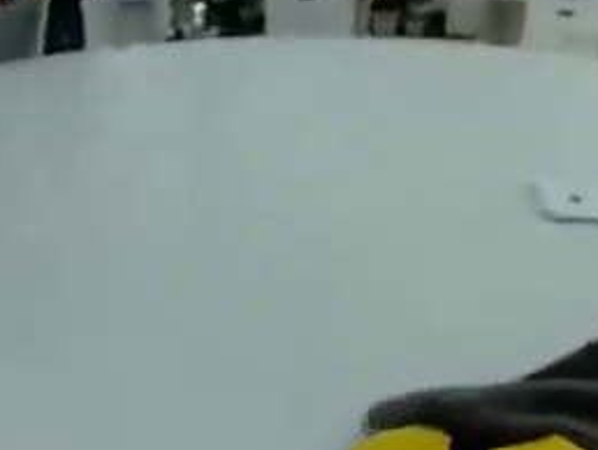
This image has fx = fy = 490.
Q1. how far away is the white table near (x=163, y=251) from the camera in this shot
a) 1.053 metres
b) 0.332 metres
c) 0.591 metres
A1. b)

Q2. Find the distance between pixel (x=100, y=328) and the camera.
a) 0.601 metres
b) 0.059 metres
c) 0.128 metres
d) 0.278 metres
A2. d)

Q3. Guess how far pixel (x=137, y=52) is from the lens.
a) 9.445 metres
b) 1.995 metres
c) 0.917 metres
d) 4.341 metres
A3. c)

